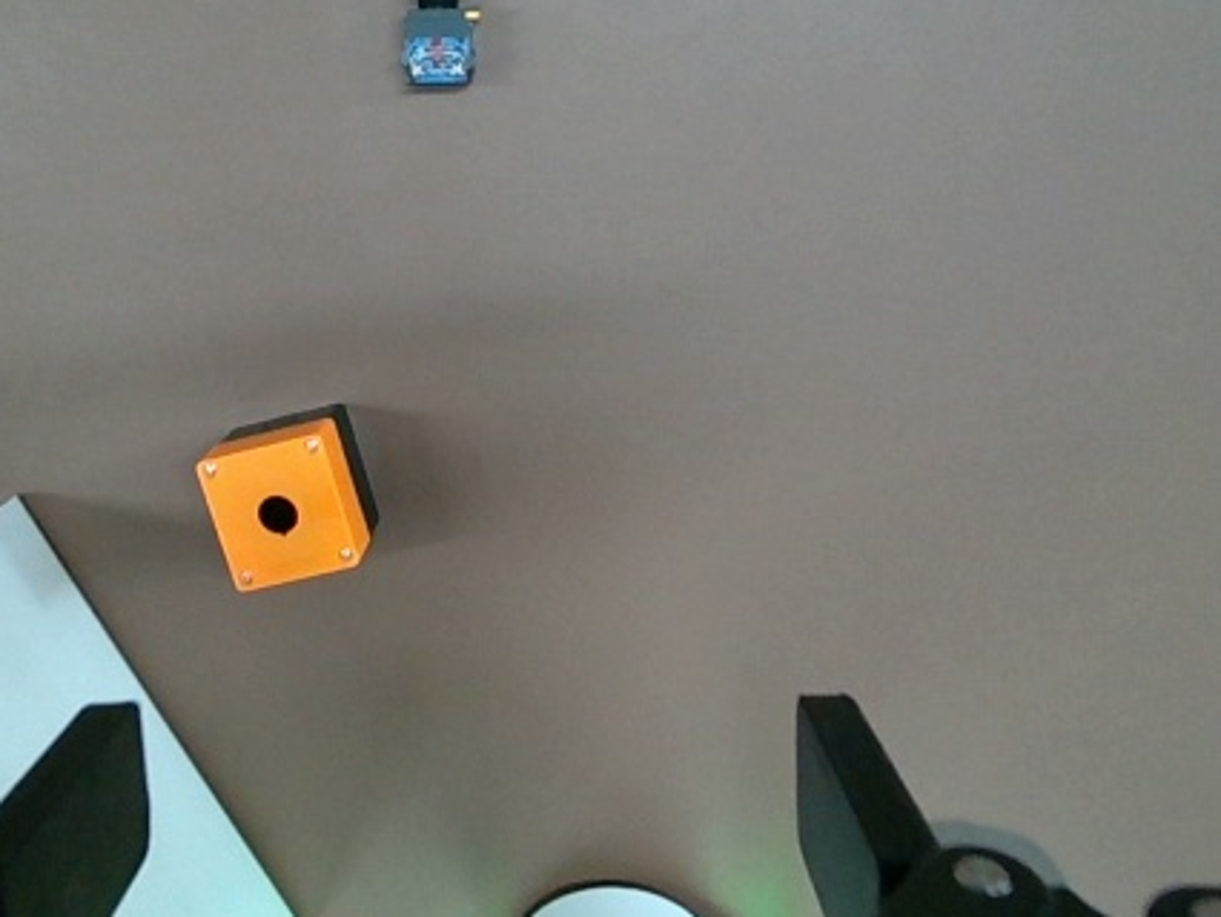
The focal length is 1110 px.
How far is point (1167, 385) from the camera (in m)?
0.629
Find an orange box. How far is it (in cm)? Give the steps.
Pixel: (293, 511)
Edge pixels: (214, 522), (365, 477)
Size in the image = √((365 - 214)² + (522 - 477)²) = 158 px
Actual size ≈ 8.5 cm
Depth = focal length · actual size / size in the image = 1110 · 8.5 / 158 = 59.7 cm
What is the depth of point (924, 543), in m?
0.655
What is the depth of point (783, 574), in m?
0.663
